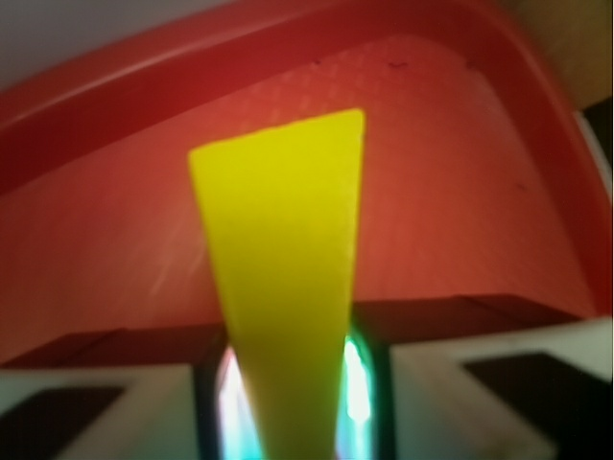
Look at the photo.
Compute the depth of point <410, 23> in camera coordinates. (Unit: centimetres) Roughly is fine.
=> 11
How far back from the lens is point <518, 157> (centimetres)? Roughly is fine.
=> 12
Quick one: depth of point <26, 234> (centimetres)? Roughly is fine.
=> 9
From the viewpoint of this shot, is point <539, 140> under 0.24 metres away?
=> Yes
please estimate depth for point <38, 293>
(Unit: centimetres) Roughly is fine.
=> 9
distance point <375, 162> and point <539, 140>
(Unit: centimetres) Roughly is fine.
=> 7
